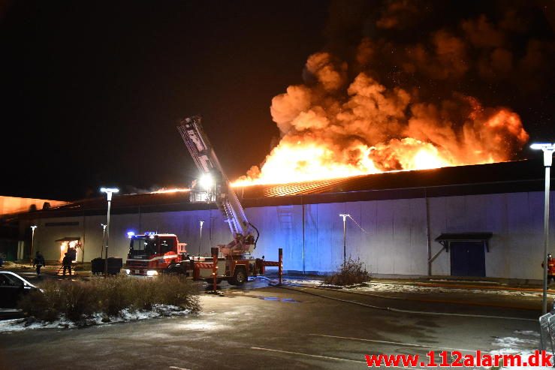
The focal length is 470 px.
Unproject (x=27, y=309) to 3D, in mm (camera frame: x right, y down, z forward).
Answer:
(-6543, 3262, 12203)

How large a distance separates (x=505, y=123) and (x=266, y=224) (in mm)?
29469

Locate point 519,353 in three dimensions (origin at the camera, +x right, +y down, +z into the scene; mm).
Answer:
(4743, 3300, 9148)

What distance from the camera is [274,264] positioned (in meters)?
25.8

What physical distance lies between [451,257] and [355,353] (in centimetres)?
2145

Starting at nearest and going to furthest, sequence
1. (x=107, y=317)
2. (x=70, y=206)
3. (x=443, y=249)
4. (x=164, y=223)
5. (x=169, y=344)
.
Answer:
(x=169, y=344)
(x=107, y=317)
(x=443, y=249)
(x=164, y=223)
(x=70, y=206)

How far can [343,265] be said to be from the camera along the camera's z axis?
29.5 m

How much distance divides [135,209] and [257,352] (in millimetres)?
36694

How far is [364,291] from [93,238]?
108ft

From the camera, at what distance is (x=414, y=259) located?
97.2 ft

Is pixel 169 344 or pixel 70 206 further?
pixel 70 206

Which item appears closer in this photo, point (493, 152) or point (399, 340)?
point (399, 340)

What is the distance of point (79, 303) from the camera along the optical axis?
1227 centimetres

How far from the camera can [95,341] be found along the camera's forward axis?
33.0ft

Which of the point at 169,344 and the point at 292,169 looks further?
the point at 292,169

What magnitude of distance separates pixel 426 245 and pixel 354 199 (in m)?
5.78

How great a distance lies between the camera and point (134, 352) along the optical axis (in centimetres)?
909

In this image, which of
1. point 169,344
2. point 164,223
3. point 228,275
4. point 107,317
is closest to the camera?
point 169,344

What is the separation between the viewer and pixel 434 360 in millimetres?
8711

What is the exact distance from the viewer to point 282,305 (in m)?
16.5

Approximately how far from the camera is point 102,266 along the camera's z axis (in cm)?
2892

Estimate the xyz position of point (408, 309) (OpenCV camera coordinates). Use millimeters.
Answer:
(4356, 4155, 15547)

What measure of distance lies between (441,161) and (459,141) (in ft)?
21.4
